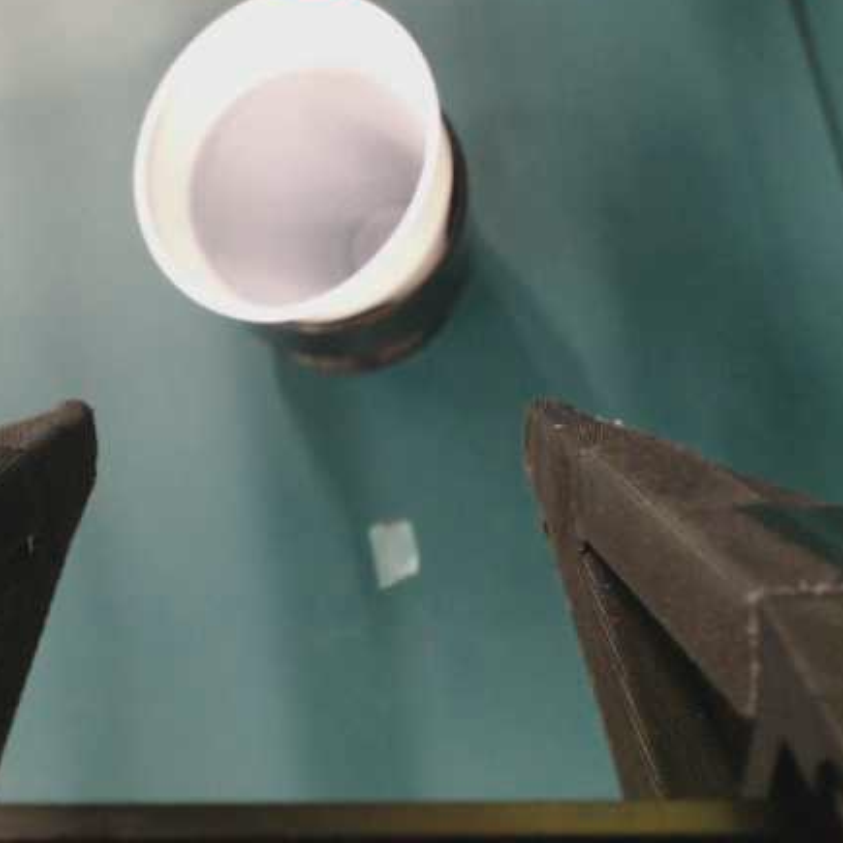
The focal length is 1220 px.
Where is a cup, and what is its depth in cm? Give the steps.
Pixel: (301, 183)
Opposite edges: (160, 86), (458, 247)
Apparent size = sqrt((458 - 160)^2 + (247 - 86)^2) = 339 px
Physical size ≈ 8.4 cm
Depth = focal length * physical size / apparent size = 1220 * 8.4 / 339 = 30.2 cm
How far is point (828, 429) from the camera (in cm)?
33.7
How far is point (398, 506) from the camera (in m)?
0.348
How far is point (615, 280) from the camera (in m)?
0.353
